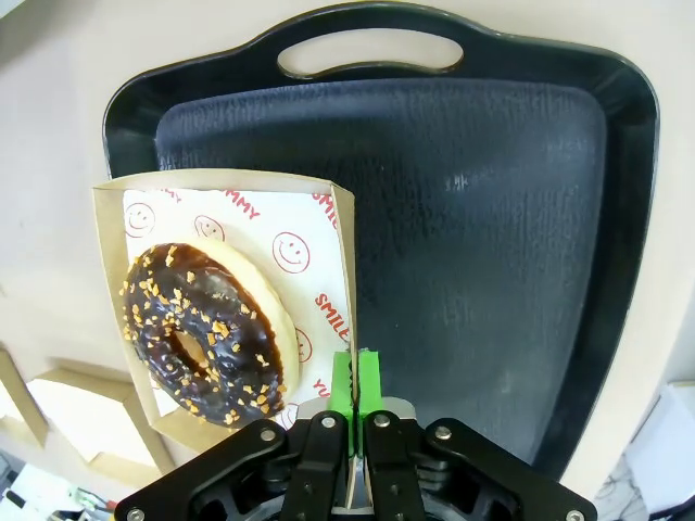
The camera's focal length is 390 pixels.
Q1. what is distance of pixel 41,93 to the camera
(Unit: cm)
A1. approximately 19.0 centimetres

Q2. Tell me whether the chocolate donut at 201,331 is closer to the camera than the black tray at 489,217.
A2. yes

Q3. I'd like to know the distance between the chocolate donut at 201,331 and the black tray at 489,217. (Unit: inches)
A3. approximately 5.8 inches

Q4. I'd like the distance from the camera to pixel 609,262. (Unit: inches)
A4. approximately 7.4 inches

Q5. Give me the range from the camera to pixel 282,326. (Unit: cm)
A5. approximately 14.5 centimetres

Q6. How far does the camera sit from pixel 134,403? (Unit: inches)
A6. approximately 11.0 inches

